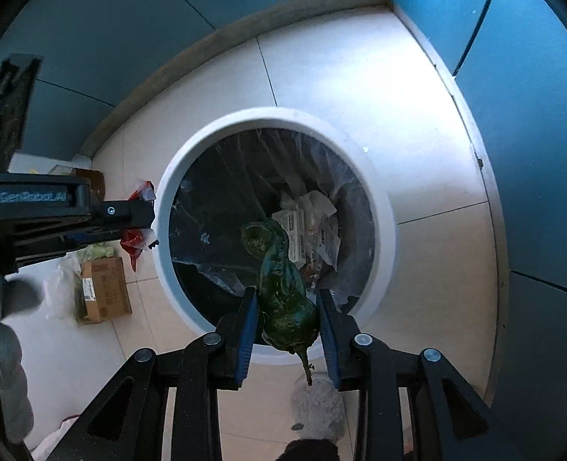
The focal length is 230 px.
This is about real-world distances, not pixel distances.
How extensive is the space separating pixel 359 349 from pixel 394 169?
1.276 feet

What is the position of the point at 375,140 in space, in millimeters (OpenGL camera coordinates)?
(172, 168, -389)

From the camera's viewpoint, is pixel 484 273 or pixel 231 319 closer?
pixel 231 319

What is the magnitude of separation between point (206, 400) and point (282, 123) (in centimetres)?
19.7

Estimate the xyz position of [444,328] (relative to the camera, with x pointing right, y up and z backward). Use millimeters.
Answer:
(315, -192, -347)

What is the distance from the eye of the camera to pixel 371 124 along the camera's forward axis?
39.0 centimetres

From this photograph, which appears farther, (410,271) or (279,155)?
(410,271)

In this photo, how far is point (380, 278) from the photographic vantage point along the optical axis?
0.509ft

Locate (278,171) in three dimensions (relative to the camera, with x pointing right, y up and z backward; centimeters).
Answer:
(-0.7, 7.8, -30.0)

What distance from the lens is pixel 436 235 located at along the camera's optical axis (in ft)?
1.17

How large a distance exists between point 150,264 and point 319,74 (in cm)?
66.5

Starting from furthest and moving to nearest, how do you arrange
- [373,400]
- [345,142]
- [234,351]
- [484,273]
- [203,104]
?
[203,104] > [484,273] > [345,142] > [234,351] > [373,400]

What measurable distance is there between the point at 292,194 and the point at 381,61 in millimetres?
361

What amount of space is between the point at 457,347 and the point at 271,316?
471 millimetres

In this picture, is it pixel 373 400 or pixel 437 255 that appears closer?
pixel 373 400

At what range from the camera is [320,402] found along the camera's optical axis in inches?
15.19

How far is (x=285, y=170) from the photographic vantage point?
294mm

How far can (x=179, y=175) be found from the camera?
0.23 meters

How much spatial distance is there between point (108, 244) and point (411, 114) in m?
0.98

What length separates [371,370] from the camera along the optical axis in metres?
0.06

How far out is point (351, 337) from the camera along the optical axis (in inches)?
3.06

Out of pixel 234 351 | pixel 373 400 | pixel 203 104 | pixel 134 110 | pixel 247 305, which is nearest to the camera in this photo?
pixel 373 400

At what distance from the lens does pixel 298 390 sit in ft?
1.41
